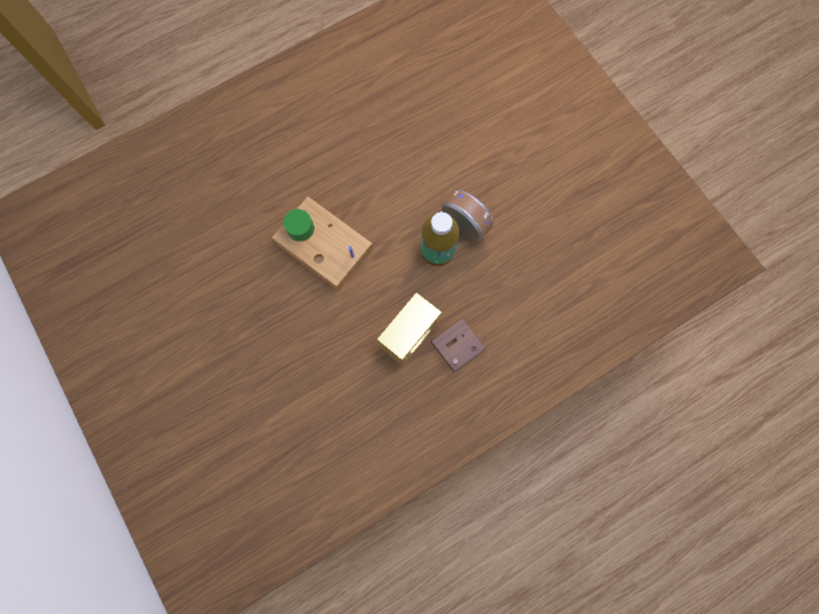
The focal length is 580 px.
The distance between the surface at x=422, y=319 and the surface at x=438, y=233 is 12.8cm.
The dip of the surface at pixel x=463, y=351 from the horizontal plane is 2°.
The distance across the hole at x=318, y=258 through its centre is 1.6cm.
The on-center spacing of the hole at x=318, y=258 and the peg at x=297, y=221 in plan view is 6.0cm.
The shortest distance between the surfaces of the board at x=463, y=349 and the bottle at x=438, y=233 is 9.5cm.
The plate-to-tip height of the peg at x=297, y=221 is 3.0cm.
